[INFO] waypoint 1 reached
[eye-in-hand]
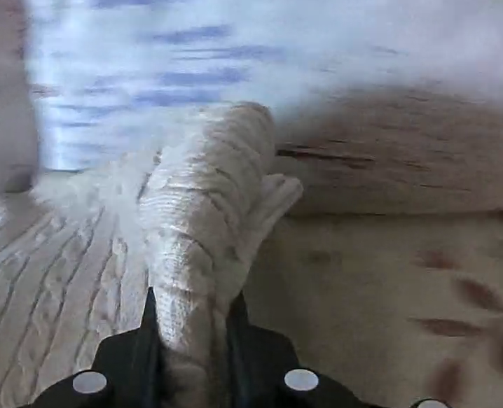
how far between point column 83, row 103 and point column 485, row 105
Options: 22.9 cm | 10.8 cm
22.9 cm
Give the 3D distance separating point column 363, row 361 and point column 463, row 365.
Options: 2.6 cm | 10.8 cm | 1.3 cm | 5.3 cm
5.3 cm
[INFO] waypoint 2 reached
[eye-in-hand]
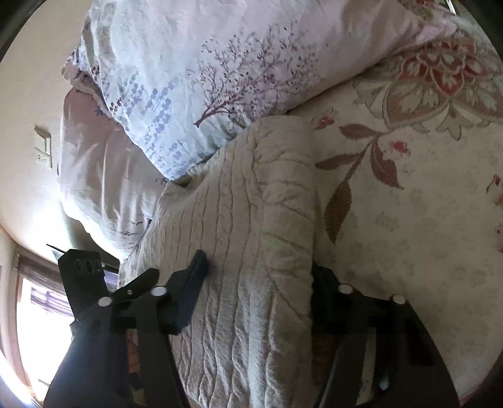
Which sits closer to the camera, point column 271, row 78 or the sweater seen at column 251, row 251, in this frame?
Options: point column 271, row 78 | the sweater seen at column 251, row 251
the sweater seen at column 251, row 251
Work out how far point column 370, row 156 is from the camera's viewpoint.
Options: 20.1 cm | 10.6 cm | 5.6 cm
10.6 cm
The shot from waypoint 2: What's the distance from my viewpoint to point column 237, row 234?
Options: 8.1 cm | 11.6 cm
11.6 cm
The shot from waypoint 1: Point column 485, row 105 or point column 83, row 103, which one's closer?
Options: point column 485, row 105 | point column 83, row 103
point column 485, row 105
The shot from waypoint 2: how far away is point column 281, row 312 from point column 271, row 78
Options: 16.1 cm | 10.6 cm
16.1 cm
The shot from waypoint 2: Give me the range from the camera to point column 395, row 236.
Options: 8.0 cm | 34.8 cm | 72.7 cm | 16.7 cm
8.0 cm
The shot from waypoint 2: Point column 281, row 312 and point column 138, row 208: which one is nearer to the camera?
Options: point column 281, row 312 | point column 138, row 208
point column 281, row 312
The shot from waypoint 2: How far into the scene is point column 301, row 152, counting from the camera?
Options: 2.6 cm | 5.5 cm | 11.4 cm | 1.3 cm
11.4 cm
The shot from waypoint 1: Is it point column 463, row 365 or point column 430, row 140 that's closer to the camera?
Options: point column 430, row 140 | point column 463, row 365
point column 463, row 365
